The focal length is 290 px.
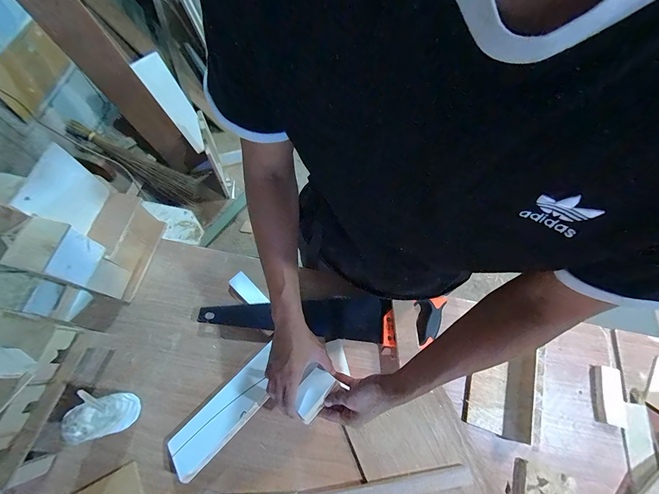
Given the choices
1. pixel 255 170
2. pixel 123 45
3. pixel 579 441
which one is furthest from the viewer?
pixel 123 45

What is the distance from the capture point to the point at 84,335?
0.529m

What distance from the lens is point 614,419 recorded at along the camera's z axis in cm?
59.3

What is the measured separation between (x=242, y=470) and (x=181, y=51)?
1.843 metres

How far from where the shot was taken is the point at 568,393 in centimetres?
61.5

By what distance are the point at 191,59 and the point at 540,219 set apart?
1.923 metres

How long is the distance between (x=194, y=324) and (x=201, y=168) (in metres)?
1.205

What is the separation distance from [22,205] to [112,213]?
17.5cm

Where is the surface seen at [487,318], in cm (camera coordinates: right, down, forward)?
(20.4, 9.2, 37.6)

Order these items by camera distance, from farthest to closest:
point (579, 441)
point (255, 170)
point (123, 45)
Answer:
point (123, 45) → point (579, 441) → point (255, 170)

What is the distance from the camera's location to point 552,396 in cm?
61.3

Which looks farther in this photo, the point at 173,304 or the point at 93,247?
the point at 173,304

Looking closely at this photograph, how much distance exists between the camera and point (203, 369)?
589 millimetres

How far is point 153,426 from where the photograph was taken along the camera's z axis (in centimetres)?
54.5

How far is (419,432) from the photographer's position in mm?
569

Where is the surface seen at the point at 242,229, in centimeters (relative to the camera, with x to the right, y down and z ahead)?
(-44.8, -9.0, 150.1)

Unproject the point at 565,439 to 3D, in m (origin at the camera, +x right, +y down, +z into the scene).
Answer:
(0.465, 0.380, 0.573)

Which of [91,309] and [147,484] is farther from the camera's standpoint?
[91,309]

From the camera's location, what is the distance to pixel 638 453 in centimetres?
56.4

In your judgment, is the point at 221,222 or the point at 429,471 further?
the point at 221,222

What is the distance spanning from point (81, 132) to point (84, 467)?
1310 mm

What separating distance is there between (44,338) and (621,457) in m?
1.055

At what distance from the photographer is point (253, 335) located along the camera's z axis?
61.9 centimetres
